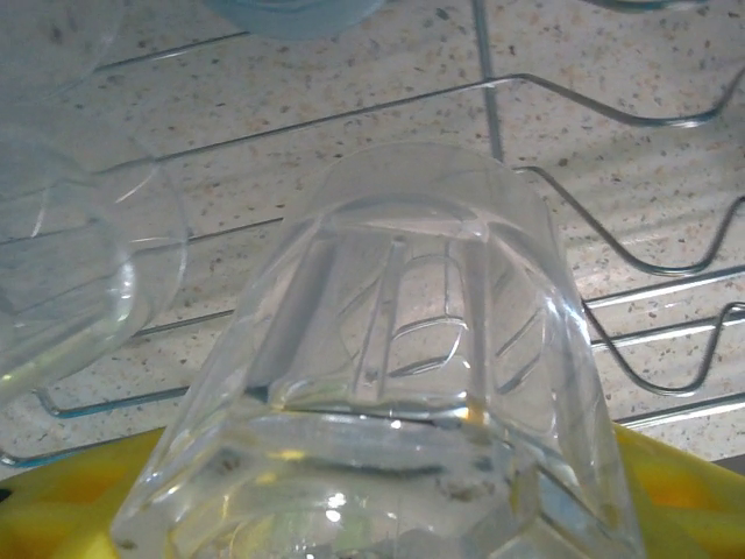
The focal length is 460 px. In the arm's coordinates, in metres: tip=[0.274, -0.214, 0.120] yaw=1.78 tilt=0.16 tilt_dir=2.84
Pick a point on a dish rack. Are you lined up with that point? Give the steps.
Dish rack: at (63, 404)
Spot straight below the gripper: (360, 276)
Gap right in the image ≈ -0.142 m
Gap up in the image ≈ -0.062 m
Image right, in the arm's axes = (cos(yaw), sin(yaw)) = (cos(1.78), sin(1.78)) = (-0.208, 0.978)
Image up, in the arm's axes = (-sin(yaw), cos(yaw)) = (-0.978, -0.208)
Move = gap right × image right + gap up × image up = -0.142 × (-0.208, 0.978) + (-0.062) × (-0.978, -0.208) = (0.090, -0.126) m
Goal = tip + move = (0.274, -0.214) + (0.090, -0.126) = (0.364, -0.340) m
Distance to move = √(0.090² + (-0.126)²) = 0.155 m
Lined up (within 0.02 m)? 0.155 ≥ 0.02, so no
